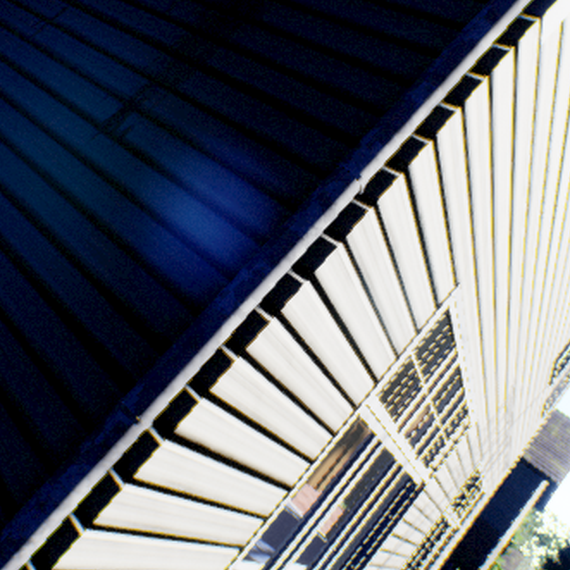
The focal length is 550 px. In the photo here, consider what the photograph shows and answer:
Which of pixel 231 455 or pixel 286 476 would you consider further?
pixel 286 476

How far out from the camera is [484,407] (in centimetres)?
531

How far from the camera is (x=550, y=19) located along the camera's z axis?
2.03 m

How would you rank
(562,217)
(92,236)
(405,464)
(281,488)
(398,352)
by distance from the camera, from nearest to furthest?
(92,236), (281,488), (398,352), (562,217), (405,464)

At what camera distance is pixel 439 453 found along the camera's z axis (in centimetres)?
520

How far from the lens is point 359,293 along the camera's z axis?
2133 millimetres

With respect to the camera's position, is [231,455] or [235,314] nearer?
[235,314]

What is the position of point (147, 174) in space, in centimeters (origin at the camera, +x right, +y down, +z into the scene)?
(-57, -46, 231)

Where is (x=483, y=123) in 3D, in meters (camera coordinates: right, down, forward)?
(0.79, -0.64, 2.12)

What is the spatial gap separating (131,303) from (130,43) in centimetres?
153

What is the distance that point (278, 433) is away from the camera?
2270mm

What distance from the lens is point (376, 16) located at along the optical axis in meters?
2.30

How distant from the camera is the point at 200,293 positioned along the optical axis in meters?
1.94

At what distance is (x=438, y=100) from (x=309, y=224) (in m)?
0.66

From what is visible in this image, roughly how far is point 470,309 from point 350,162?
6.02 ft

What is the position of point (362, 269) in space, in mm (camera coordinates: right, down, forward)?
(296, -61, 2049)

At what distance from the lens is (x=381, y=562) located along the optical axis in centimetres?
557

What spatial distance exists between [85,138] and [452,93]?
1.63 meters

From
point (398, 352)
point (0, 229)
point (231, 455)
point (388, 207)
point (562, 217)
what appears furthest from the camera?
point (562, 217)

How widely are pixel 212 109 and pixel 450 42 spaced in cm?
101

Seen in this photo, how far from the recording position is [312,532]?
348cm

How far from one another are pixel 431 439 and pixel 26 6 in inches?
161
